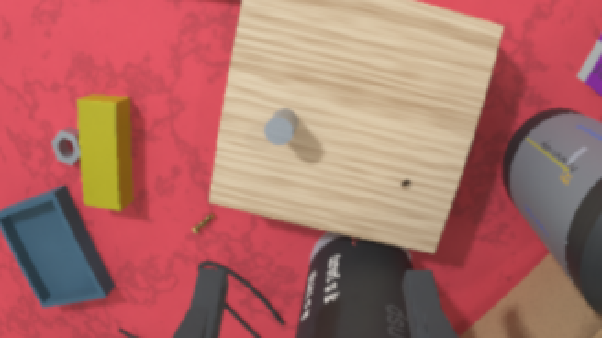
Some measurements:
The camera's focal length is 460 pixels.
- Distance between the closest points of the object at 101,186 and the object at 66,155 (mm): 4
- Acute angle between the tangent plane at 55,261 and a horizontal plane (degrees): 0
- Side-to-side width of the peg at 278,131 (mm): 12
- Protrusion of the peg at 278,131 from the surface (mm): 18
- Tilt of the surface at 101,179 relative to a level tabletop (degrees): 0
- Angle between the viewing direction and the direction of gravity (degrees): 20
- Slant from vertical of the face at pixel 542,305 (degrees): 0
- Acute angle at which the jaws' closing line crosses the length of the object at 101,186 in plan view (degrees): 85
